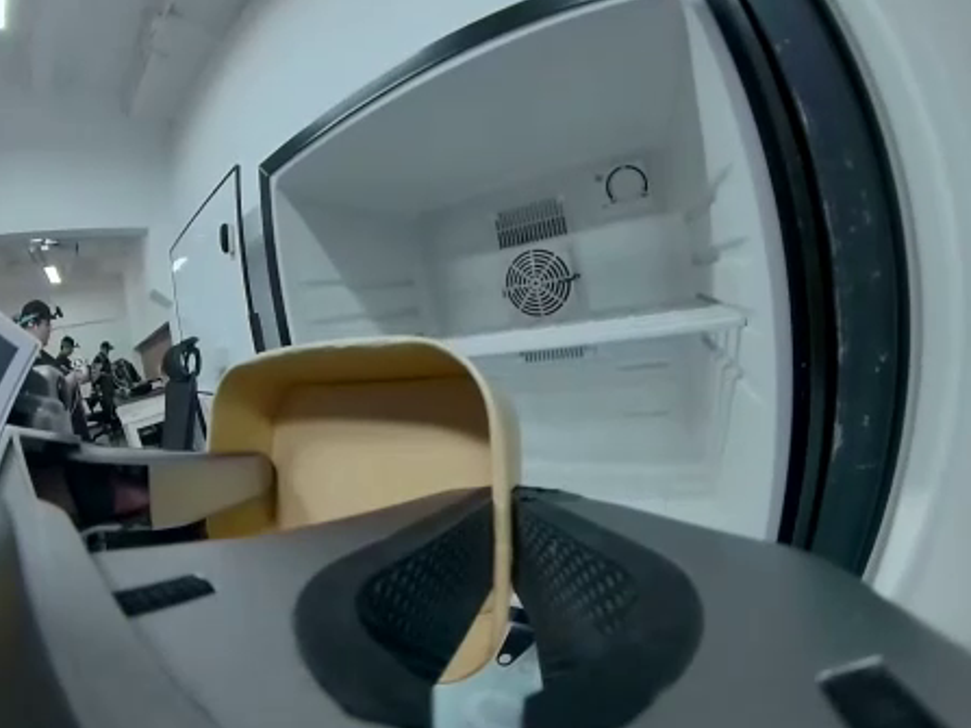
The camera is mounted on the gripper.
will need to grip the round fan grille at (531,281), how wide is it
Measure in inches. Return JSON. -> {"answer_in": 3.3}
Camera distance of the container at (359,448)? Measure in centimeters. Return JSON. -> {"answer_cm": 14.8}
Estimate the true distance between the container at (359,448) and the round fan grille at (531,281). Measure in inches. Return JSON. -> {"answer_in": 11.6}
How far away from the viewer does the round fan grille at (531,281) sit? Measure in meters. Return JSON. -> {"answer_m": 0.397}
